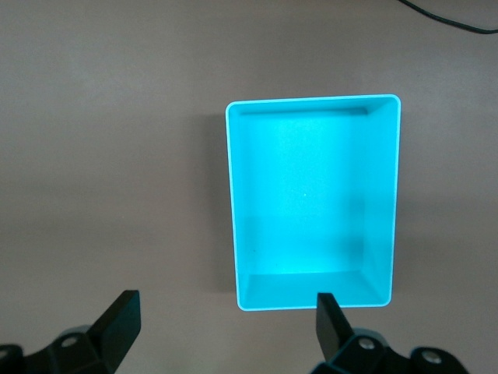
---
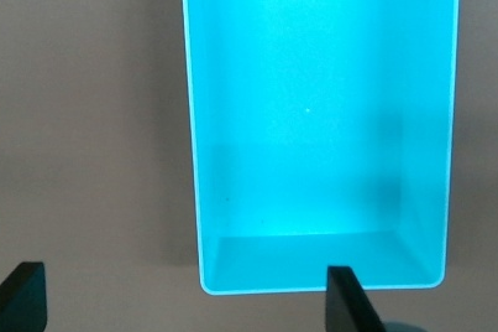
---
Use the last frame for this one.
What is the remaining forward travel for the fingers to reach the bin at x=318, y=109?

Roughly 0.380 meters

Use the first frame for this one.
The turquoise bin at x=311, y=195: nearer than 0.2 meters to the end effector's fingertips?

No

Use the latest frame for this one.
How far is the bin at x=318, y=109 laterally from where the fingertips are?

Right 0.123 meters

